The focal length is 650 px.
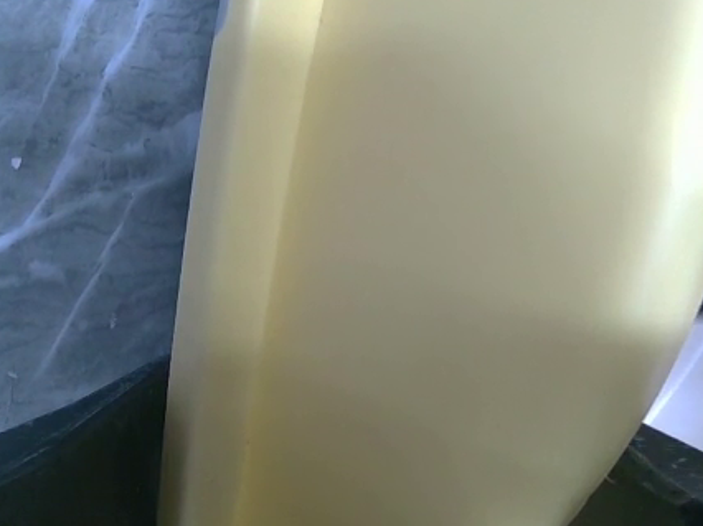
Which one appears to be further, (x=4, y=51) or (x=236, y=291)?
(x=4, y=51)

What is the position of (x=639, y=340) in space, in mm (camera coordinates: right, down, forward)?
(33, 9, 73)

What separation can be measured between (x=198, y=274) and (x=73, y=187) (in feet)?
0.33

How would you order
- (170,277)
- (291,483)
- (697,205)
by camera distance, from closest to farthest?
(697,205)
(291,483)
(170,277)

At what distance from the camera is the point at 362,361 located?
84 millimetres

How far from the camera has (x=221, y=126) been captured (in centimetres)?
8.4

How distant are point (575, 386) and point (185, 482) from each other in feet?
0.20

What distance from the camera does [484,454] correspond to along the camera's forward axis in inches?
3.17

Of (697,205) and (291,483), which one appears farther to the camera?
(291,483)

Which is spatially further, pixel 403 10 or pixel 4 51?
pixel 4 51

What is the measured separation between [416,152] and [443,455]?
0.127ft

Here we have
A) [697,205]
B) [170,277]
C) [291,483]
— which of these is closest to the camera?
[697,205]

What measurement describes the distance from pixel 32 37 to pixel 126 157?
35 millimetres

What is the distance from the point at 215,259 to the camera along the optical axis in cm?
8.7

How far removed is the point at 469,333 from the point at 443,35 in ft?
0.12

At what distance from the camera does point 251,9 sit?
79 mm

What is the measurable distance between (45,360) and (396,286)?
138 mm

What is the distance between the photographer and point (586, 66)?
6.9cm

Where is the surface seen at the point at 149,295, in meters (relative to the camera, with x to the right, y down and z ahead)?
(-0.059, 0.010, 0.192)

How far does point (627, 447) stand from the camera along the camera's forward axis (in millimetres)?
89

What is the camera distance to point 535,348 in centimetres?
7.6

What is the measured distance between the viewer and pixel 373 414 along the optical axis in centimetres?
8.5

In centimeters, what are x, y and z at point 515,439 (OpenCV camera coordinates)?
(2.1, 2.2, 7.9)
